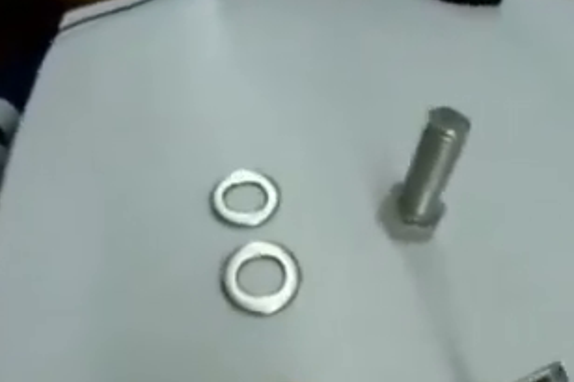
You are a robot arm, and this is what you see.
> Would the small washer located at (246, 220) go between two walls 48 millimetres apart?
Yes
